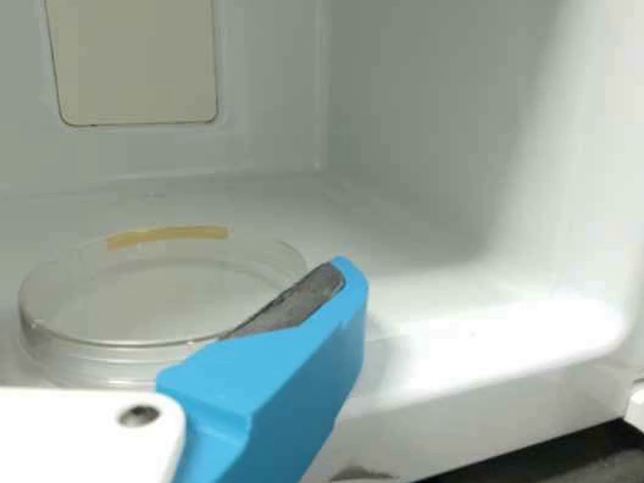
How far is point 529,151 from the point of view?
0.723 ft

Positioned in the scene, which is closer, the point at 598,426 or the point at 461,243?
the point at 598,426

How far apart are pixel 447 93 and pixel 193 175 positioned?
200 mm

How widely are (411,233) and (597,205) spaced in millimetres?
98

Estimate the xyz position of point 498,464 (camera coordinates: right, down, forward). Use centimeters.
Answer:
(5.8, 7.4, 18.7)

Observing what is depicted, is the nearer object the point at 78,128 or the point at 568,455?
the point at 568,455

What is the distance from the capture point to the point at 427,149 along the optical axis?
289 mm

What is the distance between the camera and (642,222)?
0.176 meters

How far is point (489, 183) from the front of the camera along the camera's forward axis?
24.5 cm

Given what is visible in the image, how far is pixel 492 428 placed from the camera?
0.580 ft

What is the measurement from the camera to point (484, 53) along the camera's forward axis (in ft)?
0.791

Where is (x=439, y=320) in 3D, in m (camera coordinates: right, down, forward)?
(0.041, 0.028, 0.195)

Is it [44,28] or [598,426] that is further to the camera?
[44,28]

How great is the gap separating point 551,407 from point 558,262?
5.5cm

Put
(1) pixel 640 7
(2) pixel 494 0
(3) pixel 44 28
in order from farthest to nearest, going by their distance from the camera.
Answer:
1. (3) pixel 44 28
2. (2) pixel 494 0
3. (1) pixel 640 7

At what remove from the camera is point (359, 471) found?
0.163 meters

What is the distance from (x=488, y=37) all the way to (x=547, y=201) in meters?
0.078

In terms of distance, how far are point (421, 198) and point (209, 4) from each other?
7.60 inches

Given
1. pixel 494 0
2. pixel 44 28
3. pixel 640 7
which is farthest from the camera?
pixel 44 28

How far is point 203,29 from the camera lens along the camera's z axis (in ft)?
1.185

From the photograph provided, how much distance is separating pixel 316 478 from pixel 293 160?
0.281m

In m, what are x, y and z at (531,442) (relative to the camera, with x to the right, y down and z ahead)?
(0.069, 0.066, 0.186)

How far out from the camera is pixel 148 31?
1.165 ft
